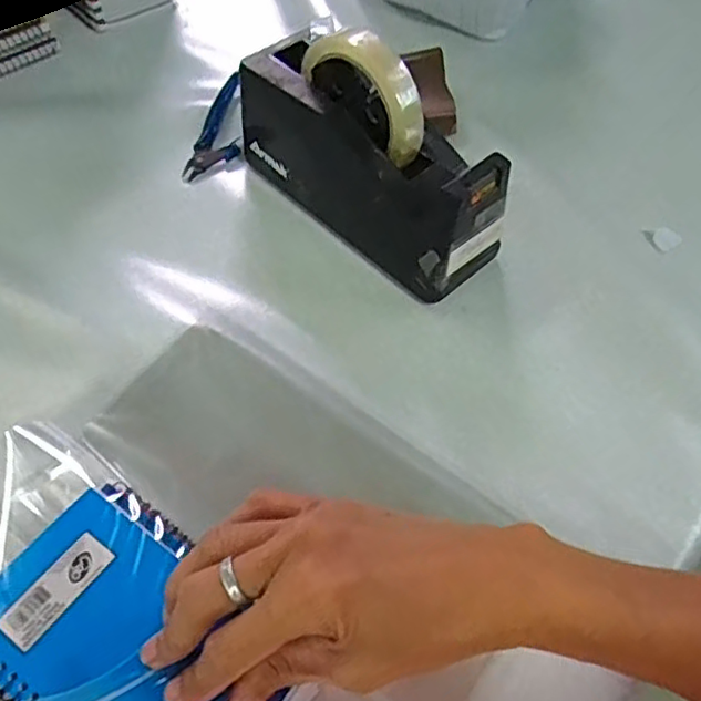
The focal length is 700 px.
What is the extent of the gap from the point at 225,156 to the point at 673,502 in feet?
1.330

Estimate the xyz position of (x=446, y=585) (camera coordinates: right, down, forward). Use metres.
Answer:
(0.035, 0.085, 0.254)

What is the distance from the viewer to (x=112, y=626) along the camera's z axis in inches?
11.69

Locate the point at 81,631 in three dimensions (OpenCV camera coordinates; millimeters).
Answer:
(-114, 119, 295)

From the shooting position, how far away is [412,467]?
1.323ft

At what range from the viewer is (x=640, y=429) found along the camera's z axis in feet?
1.439

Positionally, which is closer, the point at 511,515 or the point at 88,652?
the point at 88,652

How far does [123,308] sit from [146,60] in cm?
30.2

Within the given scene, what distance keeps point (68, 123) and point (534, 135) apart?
0.393 meters

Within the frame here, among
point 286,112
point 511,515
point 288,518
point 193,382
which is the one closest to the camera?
point 288,518

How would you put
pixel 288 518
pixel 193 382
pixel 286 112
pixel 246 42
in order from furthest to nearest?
pixel 246 42 → pixel 286 112 → pixel 193 382 → pixel 288 518

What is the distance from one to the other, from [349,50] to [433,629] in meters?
0.350

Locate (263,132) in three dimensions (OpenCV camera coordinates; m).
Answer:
(-0.064, -0.160, 0.509)

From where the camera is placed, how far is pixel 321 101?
46.1 cm

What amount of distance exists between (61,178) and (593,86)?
0.471 m

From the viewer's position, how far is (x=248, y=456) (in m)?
0.411

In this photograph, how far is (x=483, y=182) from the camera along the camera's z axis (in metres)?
0.432

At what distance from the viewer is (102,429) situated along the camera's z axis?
0.406 meters

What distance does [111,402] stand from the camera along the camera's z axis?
41.7 cm

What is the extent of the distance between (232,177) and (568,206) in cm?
26.6

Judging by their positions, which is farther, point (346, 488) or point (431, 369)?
point (431, 369)

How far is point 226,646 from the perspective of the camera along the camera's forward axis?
255mm

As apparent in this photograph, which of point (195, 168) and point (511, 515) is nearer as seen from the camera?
point (511, 515)
